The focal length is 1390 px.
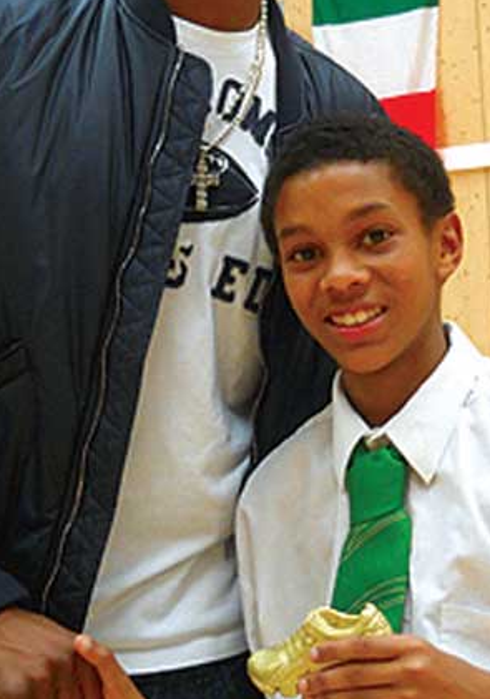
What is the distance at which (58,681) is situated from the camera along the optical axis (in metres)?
1.58

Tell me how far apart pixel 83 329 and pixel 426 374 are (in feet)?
1.54

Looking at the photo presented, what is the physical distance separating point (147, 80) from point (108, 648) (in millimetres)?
745

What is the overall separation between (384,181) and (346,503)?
1.43ft

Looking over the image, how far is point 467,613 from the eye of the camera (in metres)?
1.68

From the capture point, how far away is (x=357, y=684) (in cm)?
153

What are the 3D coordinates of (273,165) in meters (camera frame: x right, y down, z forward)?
(0.04, -0.26, 1.93)

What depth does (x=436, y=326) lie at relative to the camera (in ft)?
6.23

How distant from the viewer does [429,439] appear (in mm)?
1774

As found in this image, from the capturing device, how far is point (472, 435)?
177 cm

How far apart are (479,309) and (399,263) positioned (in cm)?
706

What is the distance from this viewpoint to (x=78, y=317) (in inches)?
68.1

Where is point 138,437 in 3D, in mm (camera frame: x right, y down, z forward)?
(-139, 115, 1826)

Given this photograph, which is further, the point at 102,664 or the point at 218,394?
the point at 218,394

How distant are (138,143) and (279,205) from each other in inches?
8.2

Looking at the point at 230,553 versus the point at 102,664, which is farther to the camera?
the point at 230,553

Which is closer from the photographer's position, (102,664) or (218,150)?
(102,664)

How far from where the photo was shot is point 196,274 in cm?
187

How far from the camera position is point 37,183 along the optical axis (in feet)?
5.73

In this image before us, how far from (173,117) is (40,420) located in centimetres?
44

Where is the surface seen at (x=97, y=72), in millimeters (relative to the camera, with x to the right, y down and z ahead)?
(-197, -370, 1835)
